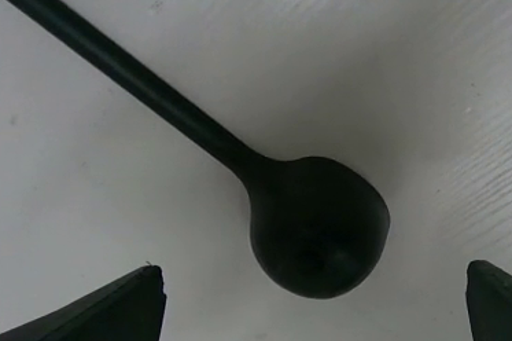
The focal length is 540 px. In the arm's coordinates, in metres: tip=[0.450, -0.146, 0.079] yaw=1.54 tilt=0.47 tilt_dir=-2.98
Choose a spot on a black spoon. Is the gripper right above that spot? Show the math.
Black spoon: pixel (320, 220)
Where the gripper would land: (324, 233)
Gap right in the picture ≈ -0.002 m
Gap up in the picture ≈ 0.004 m
Picture right, in the arm's axes = (cos(yaw), sin(yaw)) = (cos(1.54), sin(1.54)) = (0.031, 1.000)
Picture up, in the arm's axes = (-sin(yaw), cos(yaw)) = (-1.000, 0.031)
Move = gap right × picture right + gap up × picture up = -0.002 × (0.031, 1.000) + 0.004 × (-1.000, 0.031) = (-0.004, -0.002) m
New position = tip + move = (0.450, -0.146) + (-0.004, -0.002) = (0.446, -0.148) m
Length of the move = √((-0.004)² + (-0.002)²) = 0.004 m
Lined up (within 0.02 m)? 0.004 < 0.02, so yes
